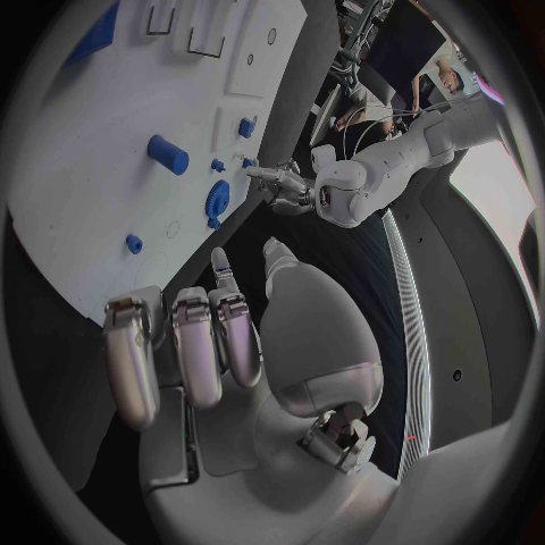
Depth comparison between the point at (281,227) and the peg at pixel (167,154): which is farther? point at (281,227)
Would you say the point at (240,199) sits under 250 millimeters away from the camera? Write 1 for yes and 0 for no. 0
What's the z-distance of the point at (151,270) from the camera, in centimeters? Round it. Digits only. 18
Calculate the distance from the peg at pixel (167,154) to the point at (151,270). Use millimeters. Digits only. 149
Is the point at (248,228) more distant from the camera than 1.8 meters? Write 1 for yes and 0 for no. 0
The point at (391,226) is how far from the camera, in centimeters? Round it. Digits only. 206
